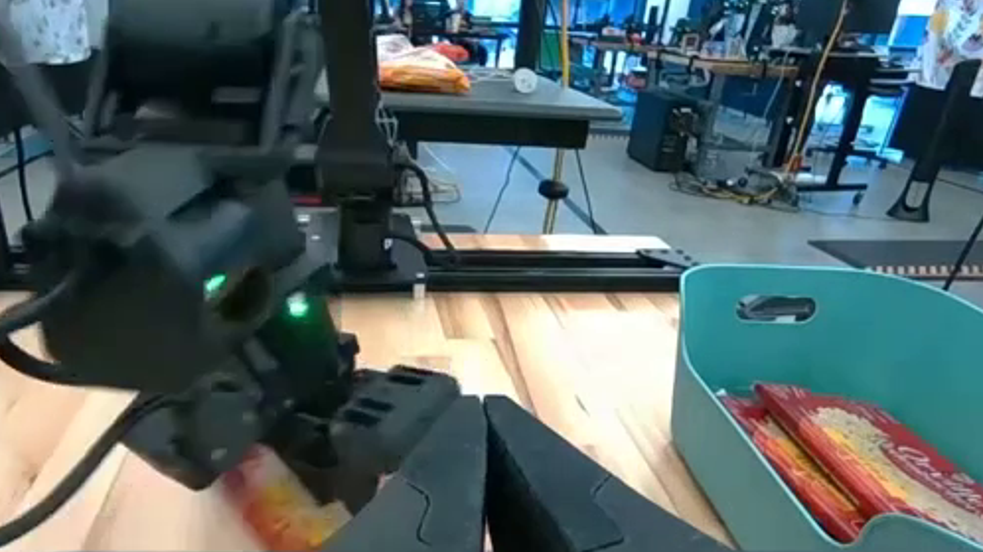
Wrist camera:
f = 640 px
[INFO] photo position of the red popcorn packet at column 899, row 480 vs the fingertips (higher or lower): lower
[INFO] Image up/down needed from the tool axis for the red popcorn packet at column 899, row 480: down
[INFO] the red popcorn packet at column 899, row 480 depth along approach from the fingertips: 21 cm
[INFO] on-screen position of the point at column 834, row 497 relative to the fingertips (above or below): below
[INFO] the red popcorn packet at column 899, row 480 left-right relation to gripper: right
